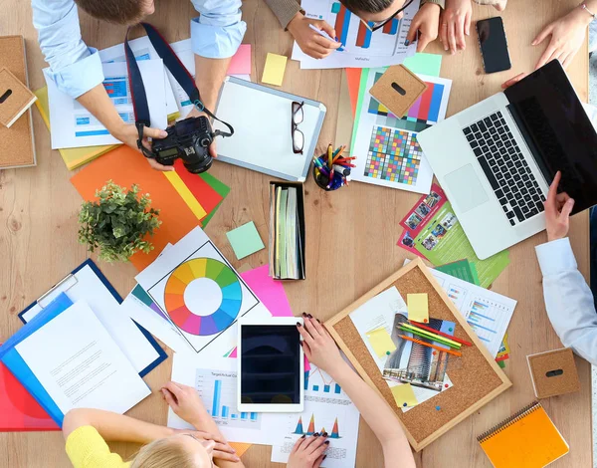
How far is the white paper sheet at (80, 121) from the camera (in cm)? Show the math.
Edges: (48, 108), (166, 97)
True span ≈ 32.6 cm
Span in pixels = √((166 - 48)² + (108 - 97)²) = 119 px
Focal length ≈ 570 px
Depth = focal length × true span / span in pixels = 570 × 32.6 / 119 = 156.2 cm
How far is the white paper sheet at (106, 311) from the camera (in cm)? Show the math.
Edges: (65, 276), (144, 376)
True span ≈ 34.3 cm
Span in pixels = √((144 - 65)² + (376 - 276)²) = 127 px
Depth = focal length × true span / span in pixels = 570 × 34.3 / 127 = 153.9 cm
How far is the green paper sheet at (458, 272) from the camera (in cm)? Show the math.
Edges: (434, 267), (479, 284)
True span ≈ 12.6 cm
Span in pixels = √((479 - 434)² + (284 - 267)²) = 48 px
Depth = focal length × true span / span in pixels = 570 × 12.6 / 48 = 149.6 cm
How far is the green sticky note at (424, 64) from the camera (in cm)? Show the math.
Edges: (402, 63), (440, 66)
True span ≈ 10.7 cm
Span in pixels = √((440 - 402)² + (66 - 63)²) = 38 px
Depth = focal length × true span / span in pixels = 570 × 10.7 / 38 = 160.5 cm
